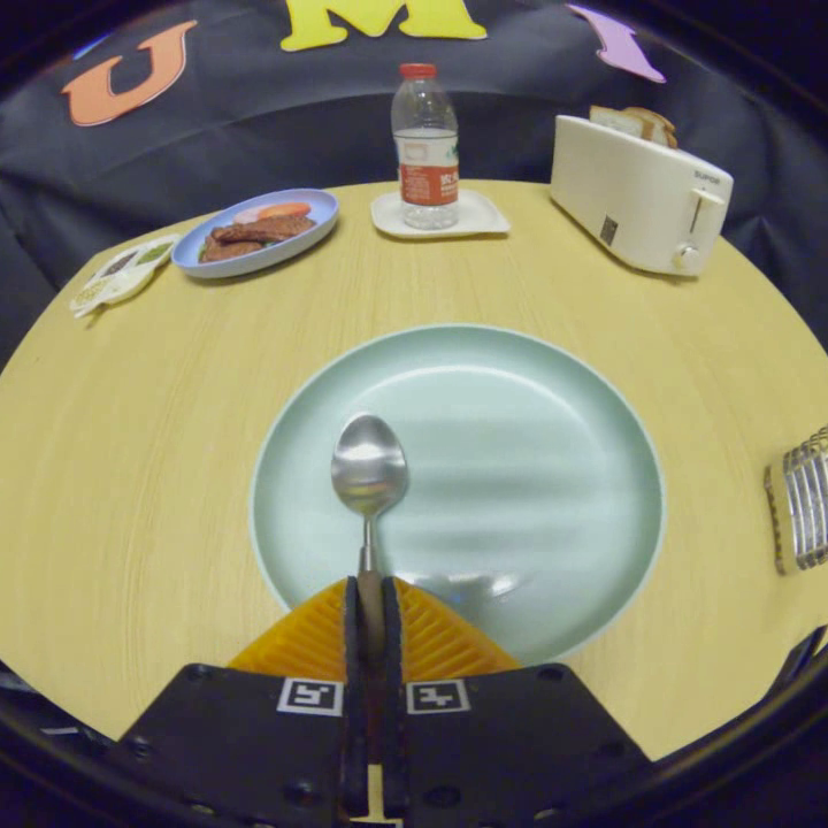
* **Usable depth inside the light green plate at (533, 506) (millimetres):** 22
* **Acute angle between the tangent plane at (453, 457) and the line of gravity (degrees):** 88
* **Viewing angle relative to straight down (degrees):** 32
